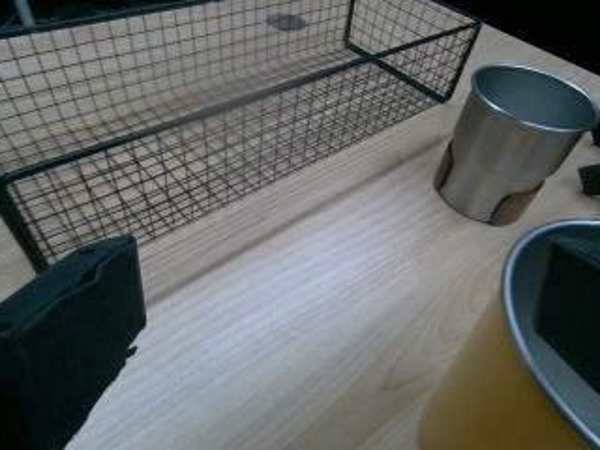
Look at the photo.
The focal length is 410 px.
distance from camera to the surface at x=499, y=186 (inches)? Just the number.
10.5
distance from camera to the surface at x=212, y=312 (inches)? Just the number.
8.7
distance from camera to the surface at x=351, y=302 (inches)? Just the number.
9.3
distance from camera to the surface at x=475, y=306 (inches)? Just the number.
9.5
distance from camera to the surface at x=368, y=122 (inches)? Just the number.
14.1
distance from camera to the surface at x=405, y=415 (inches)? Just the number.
7.7
